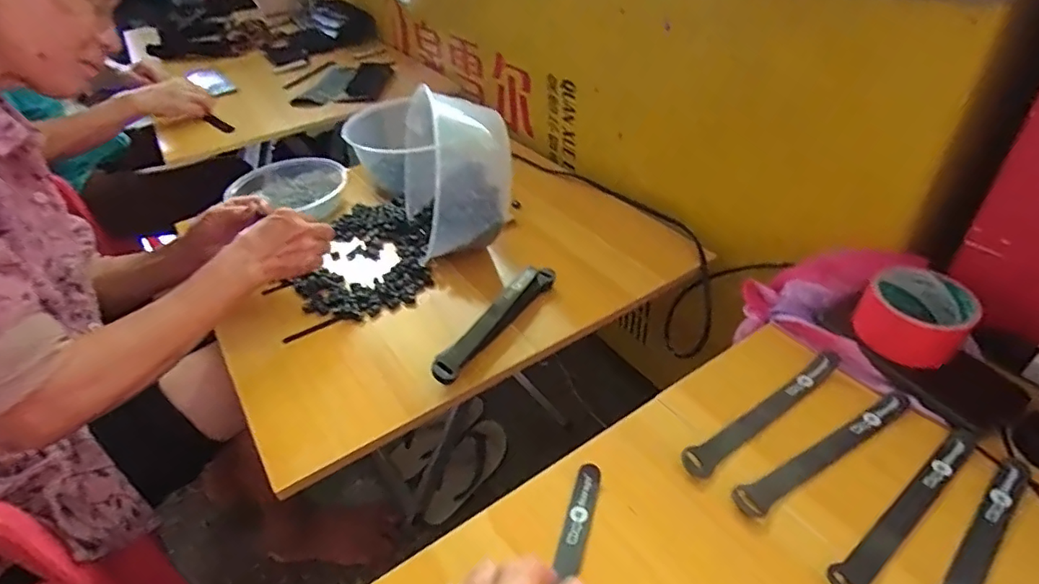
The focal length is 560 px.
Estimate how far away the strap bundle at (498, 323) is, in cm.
64.6
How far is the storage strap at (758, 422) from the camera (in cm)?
48.9
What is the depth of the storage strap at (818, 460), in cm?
46.2
